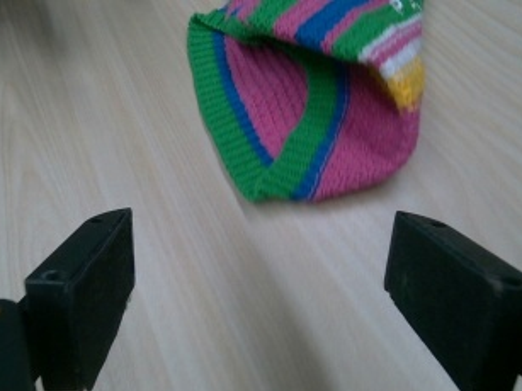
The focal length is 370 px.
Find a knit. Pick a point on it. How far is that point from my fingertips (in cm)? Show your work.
Where the fingertips would meet: pixel (253, 225), depth ≈ 11.2 cm
Knit: pixel (308, 72), depth ≈ 20.6 cm
Ahead = object depth - fingertip depth = 20.6 - 11.2 = 9.4 cm
Right of the fingertips ≈ 3.8 cm
Down from the fingertips ≈ -8.0 cm
Total distance = √(ahead² + right² + down²) = √(9.4² + 3.8² + (-8.0)²) = 12.9 cm
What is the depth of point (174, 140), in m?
0.209
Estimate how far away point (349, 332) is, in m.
0.150
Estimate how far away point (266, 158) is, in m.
0.187
